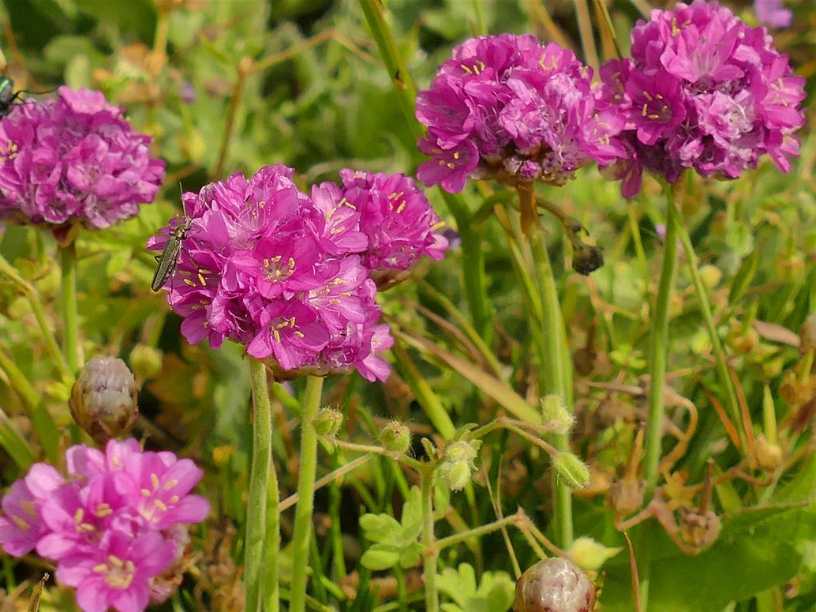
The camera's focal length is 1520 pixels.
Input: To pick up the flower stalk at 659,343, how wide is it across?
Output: 0.002 metres.
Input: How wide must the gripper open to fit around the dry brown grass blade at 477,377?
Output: 0.002 metres.
